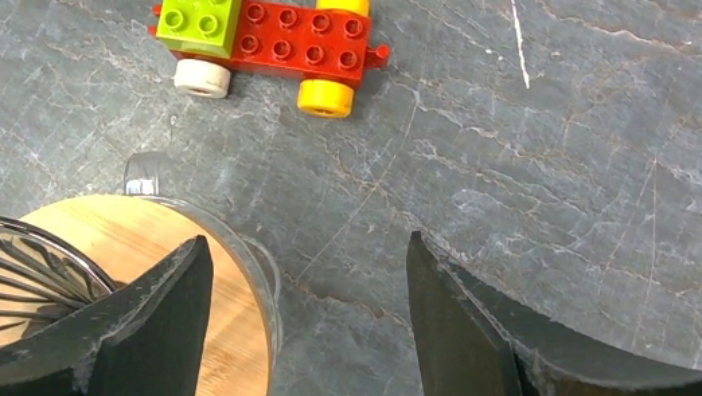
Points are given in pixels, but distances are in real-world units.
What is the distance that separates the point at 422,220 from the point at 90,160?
0.584 ft

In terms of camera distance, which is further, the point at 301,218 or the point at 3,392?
the point at 301,218

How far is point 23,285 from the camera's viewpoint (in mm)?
167

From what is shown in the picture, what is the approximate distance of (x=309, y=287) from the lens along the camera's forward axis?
0.30 metres

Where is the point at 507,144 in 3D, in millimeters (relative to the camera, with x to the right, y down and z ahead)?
(81, -28, 306)

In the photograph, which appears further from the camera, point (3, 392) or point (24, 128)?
point (24, 128)

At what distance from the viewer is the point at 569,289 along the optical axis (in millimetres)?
301

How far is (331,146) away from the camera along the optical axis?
304 millimetres

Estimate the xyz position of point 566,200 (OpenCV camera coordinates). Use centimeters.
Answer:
(11.0, 0.1, 30.4)

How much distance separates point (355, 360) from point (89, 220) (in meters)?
0.16

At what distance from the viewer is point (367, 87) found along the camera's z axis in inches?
12.05

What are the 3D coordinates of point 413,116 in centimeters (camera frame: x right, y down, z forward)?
(3.2, -4.3, 30.6)

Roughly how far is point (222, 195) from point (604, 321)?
204mm

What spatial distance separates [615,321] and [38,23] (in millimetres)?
342

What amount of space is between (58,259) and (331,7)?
0.587 feet

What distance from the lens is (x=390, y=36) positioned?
30.8 centimetres

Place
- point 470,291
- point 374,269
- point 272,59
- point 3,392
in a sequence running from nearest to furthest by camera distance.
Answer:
point 3,392
point 470,291
point 272,59
point 374,269

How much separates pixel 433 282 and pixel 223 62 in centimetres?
19.9

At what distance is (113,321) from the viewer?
89 millimetres

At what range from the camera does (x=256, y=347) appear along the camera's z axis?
0.20m

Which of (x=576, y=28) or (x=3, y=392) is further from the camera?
(x=576, y=28)

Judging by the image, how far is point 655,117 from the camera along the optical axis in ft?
1.01

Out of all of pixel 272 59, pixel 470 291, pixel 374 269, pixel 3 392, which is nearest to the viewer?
pixel 3 392
